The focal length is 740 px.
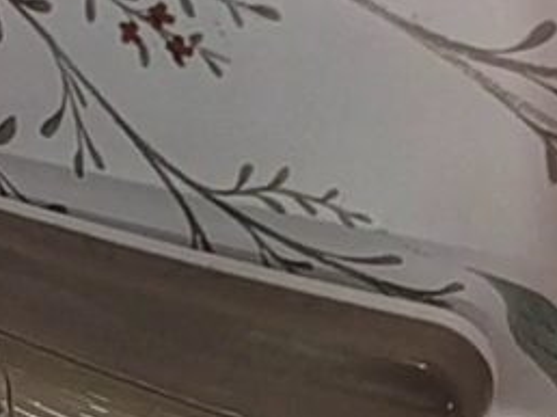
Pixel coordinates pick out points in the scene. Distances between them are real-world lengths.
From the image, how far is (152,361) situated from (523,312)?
0.052 meters

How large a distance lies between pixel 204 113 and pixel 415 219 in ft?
0.110

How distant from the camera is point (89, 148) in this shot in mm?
118

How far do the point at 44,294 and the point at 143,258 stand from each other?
18 mm

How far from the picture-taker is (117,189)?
11.9 centimetres

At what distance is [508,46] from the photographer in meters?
0.083

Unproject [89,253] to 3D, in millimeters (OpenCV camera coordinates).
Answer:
(-29, 7, 110)

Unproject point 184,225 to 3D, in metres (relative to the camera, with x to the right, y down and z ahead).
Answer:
(-0.015, 0.003, 0.117)

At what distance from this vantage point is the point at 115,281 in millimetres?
106

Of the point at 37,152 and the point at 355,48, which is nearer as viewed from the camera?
the point at 355,48

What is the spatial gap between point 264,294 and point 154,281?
0.65 inches

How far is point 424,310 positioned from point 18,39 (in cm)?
7.7

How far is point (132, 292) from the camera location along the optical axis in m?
0.105

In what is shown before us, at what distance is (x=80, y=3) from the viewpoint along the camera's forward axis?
0.106 metres

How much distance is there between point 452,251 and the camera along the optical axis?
98 millimetres

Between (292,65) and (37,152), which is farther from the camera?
(37,152)

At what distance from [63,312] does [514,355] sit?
0.067 m

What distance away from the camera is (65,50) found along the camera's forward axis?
0.111m

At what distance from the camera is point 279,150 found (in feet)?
0.336

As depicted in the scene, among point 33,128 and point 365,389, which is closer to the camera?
point 365,389

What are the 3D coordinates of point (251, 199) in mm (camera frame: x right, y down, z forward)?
(-4, -1, 108)
